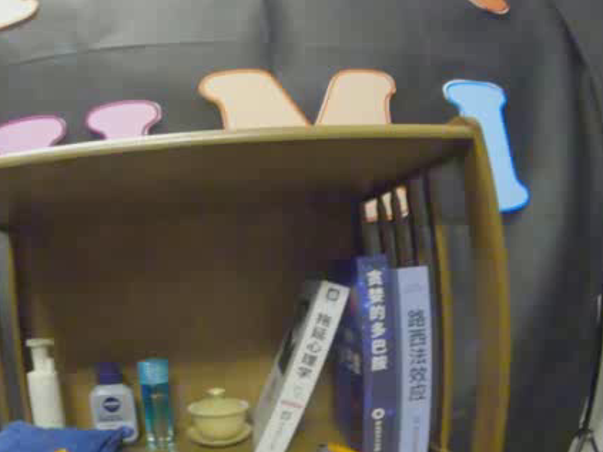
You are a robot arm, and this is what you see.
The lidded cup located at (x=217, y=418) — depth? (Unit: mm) About 529 millimetres.
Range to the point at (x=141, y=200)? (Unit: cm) About 52.9 centimetres.
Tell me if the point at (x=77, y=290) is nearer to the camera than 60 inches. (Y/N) Y
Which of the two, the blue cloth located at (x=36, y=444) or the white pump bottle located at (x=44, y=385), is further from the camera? The white pump bottle is the more distant one.
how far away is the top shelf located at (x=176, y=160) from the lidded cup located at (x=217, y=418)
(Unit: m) Straight line: 0.371 metres.
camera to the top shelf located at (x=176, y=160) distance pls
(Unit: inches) Close to 14.8 inches.
